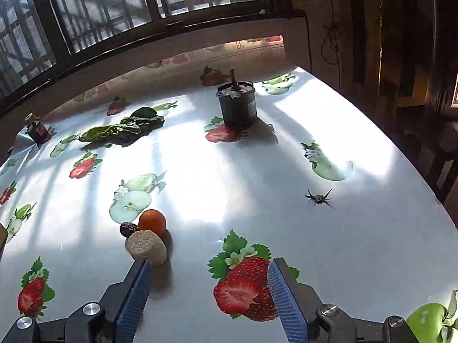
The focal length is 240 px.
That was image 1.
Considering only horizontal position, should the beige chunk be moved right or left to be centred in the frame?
Right
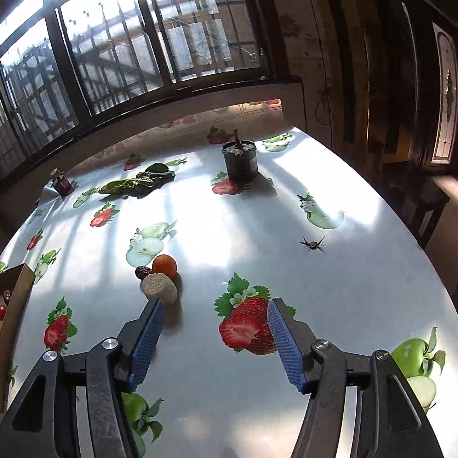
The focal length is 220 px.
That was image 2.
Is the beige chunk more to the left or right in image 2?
Left
